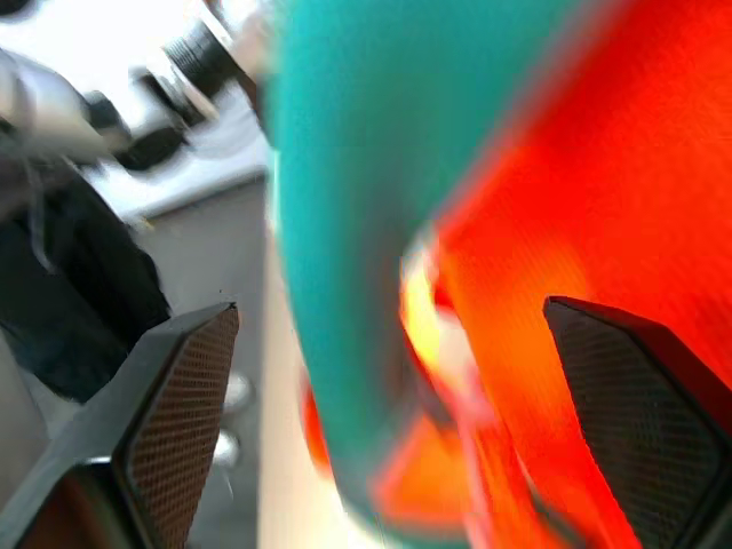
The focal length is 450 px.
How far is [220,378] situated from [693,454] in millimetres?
79

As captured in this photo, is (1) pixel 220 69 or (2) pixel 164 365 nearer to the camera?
(2) pixel 164 365

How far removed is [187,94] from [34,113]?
4.28 inches

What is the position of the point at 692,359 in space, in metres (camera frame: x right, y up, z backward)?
(0.052, -0.013, -0.069)

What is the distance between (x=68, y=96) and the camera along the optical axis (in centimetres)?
33.3

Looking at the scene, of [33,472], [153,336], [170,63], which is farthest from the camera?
[170,63]

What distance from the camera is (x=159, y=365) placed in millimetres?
68

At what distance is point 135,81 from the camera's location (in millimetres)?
356

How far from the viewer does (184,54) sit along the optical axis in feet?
1.161

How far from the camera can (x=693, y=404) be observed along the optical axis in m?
0.061

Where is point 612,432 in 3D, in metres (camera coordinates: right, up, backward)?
(0.045, -0.029, -0.080)

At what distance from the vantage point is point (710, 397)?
2.43 inches

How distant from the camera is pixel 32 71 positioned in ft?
1.044

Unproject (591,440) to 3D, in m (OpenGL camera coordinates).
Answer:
(0.045, -0.033, -0.087)

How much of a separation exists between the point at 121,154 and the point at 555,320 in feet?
1.226

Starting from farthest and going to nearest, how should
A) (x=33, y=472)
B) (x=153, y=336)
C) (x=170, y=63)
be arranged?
1. (x=170, y=63)
2. (x=153, y=336)
3. (x=33, y=472)

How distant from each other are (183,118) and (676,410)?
402 millimetres

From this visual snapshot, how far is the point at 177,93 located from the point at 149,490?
37.6cm

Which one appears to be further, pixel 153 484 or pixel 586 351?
pixel 586 351

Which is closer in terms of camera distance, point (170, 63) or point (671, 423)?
point (671, 423)

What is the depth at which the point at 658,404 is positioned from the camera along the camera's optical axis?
0.067m

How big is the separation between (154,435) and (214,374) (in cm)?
2.5

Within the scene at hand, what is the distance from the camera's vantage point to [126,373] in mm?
68
